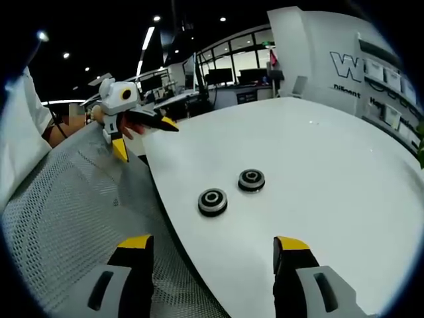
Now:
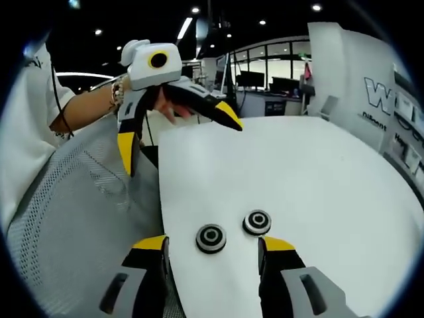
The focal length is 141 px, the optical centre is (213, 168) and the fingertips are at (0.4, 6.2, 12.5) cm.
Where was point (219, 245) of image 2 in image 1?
[221, 205]
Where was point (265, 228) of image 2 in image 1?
[259, 182]
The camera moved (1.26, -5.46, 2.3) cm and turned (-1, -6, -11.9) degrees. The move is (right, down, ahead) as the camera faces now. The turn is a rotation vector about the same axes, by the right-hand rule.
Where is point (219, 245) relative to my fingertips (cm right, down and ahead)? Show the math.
In image 1: (221, 205)
Lens distortion: too large to triangulate
Depth ≈ 16.7 cm
Right of the camera ≈ 0.8 cm
Down from the camera ≈ 10.3 cm
Offset = (right, down, depth) − fingertips = (0.8, 10.3, 16.7) − (0.4, 6.2, 12.5) = (0.4, 4.1, 4.2) cm
Between the fingers? no
